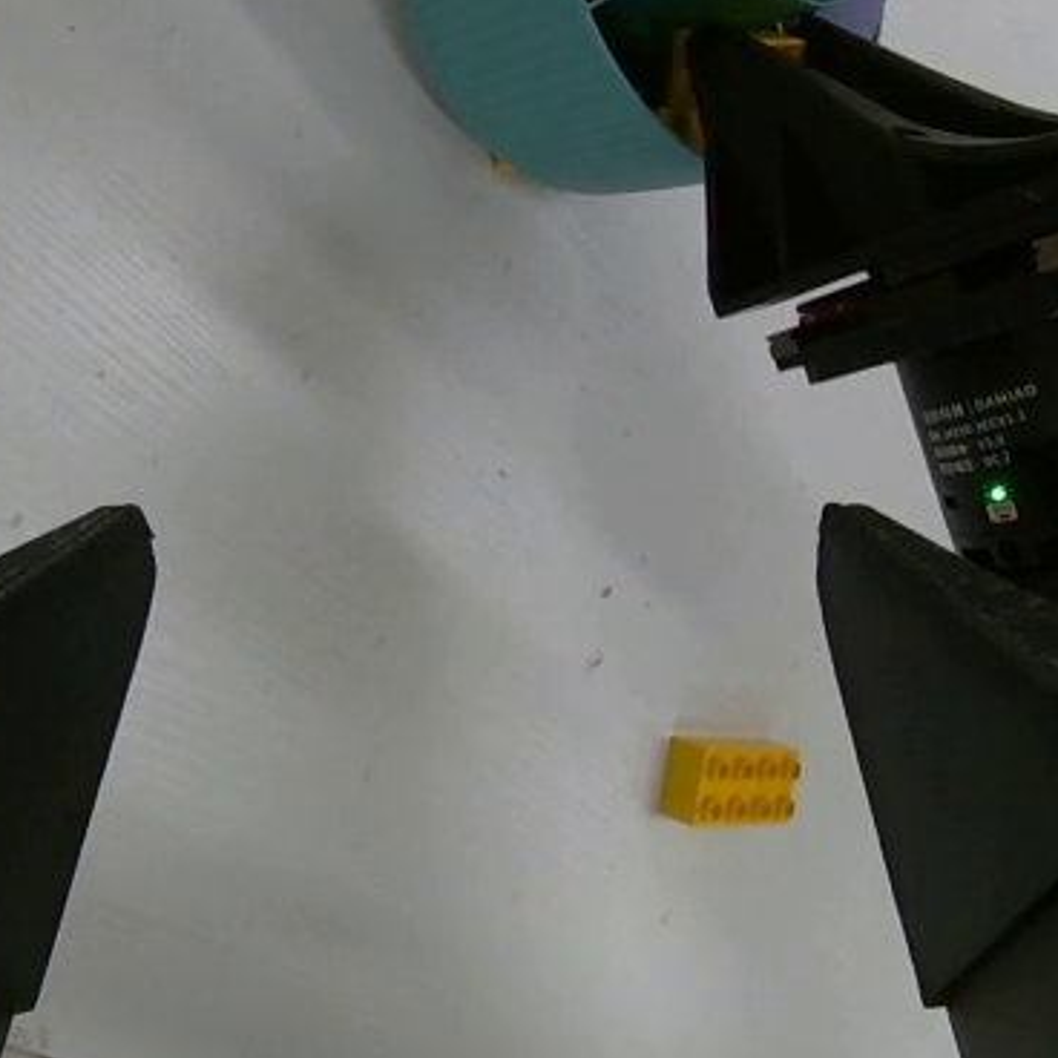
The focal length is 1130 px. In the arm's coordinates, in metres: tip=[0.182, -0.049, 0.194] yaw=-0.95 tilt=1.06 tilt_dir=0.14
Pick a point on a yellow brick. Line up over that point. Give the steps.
Yellow brick: pixel (720, 780)
Where the gripper would land: (39, 465)
Error right in the picture ≈ 0.254 m
Error up in the picture ≈ -0.136 m
Picture right, in the arm's axes = (cos(yaw), sin(yaw)) = (cos(-0.95), sin(-0.95)) = (0.582, -0.813)
Picture up, in the arm's axes = (-sin(yaw), cos(yaw)) = (0.813, 0.582)
Move = error right × picture right + error up × picture up = 0.254 × (0.582, -0.813) + (-0.136) × (0.813, 0.582) = (0.037, -0.286) m
Target = tip + move = (0.182, -0.049) + (0.037, -0.286) = (0.219, -0.335) m
Length of the move = √(0.037² + (-0.286)²) = 0.288 m
Lined up to begin with (within 0.02 m)? 0.288 ≥ 0.02, so no
